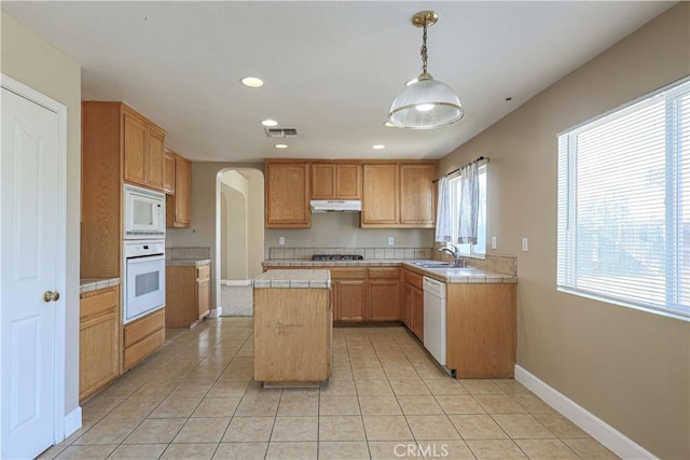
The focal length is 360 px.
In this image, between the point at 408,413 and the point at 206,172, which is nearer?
the point at 408,413

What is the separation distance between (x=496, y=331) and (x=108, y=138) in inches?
145

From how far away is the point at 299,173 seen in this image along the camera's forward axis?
17.0ft

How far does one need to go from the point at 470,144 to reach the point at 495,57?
2.02m

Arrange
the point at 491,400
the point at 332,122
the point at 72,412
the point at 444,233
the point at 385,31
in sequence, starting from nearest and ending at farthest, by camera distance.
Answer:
the point at 385,31 → the point at 72,412 → the point at 491,400 → the point at 332,122 → the point at 444,233

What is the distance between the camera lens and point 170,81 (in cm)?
258

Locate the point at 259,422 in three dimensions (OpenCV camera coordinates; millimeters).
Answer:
(-571, 1286, 2416)

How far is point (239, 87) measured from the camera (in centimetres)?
270

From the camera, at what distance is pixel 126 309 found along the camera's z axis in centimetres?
305

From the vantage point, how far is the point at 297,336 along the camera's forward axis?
289 cm

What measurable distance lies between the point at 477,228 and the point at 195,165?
13.5ft

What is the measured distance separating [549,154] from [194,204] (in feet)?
15.4

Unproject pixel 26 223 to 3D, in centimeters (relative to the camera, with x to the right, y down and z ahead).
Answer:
(-172, -3, 196)

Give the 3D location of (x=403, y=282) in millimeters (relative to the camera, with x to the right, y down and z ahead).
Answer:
(795, 715, 4906)

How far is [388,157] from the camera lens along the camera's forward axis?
518 centimetres

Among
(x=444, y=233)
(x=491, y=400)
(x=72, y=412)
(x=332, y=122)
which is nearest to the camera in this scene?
(x=72, y=412)

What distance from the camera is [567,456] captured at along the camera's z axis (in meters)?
2.03

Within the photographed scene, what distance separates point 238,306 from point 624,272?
5.66 metres

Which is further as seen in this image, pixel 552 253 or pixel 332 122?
pixel 332 122

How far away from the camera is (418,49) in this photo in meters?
2.12

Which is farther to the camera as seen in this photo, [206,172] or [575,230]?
[206,172]

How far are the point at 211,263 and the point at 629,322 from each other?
4.96m

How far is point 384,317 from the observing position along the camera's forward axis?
496cm
